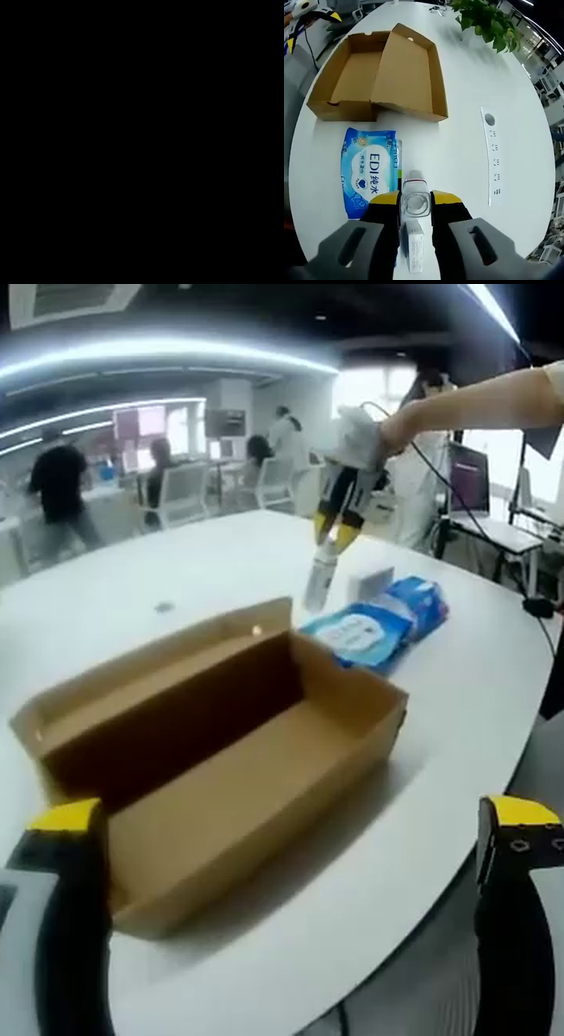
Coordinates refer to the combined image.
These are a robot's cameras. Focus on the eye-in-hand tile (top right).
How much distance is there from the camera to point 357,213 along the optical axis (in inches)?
6.95

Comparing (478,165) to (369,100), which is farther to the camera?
(478,165)

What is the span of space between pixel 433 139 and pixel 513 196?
0.321m

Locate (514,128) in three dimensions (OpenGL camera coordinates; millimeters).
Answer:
(325, 39, -353)

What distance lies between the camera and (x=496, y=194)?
0.275 metres

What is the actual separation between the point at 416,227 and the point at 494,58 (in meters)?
0.803

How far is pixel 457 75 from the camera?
0.363 m

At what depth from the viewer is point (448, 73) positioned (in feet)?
1.176

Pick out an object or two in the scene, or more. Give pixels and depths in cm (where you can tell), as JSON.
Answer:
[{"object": "small clear bottle", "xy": [415, 198]}, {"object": "white table", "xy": [462, 88], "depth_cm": 34.9}, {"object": "shoe box", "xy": [377, 76], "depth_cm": 20.4}, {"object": "blue wipes pack", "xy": [368, 171], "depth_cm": 20.4}, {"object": "small white carton", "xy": [414, 248]}]

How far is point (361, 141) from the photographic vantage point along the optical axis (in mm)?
215

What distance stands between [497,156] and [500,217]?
0.192 m

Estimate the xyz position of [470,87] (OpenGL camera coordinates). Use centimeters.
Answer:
(15.5, 17.2, -35.8)

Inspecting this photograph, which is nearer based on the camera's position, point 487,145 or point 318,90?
point 318,90

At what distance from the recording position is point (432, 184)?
255 millimetres

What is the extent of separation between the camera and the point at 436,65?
307 mm

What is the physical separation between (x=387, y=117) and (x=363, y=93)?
102 mm

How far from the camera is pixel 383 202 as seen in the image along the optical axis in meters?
0.082

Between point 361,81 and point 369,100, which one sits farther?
point 361,81
